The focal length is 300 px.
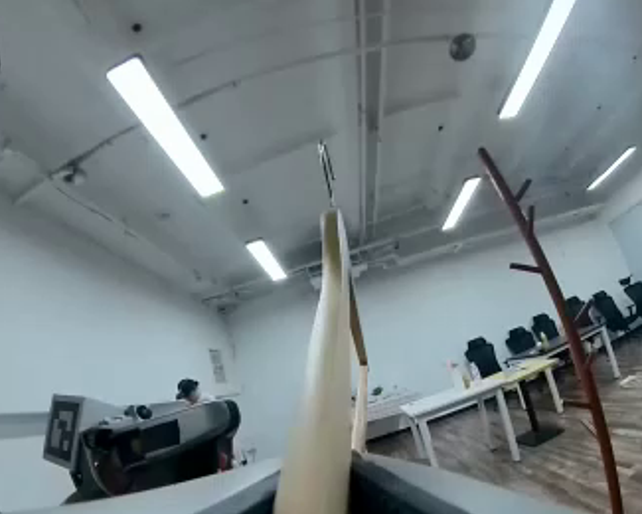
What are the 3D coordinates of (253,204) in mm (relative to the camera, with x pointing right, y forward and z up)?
(-776, 3448, 614)

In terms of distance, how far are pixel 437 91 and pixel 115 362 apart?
4136 millimetres

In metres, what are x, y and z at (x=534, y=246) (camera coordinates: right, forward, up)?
(0.569, 0.698, 0.044)

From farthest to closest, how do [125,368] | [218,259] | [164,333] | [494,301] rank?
[494,301] → [218,259] → [164,333] → [125,368]

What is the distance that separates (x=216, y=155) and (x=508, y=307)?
496.5cm

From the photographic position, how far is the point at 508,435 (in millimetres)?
1992

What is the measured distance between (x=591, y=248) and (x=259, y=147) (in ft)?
20.800

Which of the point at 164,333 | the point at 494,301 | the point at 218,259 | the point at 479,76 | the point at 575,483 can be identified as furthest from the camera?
the point at 494,301

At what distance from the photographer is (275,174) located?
315.9 cm

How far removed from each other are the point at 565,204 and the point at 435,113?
3.623 meters

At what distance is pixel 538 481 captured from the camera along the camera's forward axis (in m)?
1.446

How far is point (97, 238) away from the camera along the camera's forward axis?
2600 millimetres

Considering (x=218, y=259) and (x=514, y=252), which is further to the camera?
(x=514, y=252)

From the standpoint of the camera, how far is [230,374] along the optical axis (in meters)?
4.537

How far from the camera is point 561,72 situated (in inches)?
108.58

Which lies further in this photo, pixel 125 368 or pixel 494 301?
pixel 494 301

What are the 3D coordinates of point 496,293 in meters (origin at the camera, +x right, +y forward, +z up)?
(3.076, 4.707, -0.576)

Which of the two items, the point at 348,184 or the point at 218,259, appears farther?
the point at 218,259

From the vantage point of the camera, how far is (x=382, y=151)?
3558 mm

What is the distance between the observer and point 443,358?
174.28 inches

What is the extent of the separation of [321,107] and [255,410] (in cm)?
449.0

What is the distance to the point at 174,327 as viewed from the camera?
3.509 m

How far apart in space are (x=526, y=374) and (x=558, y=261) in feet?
12.809
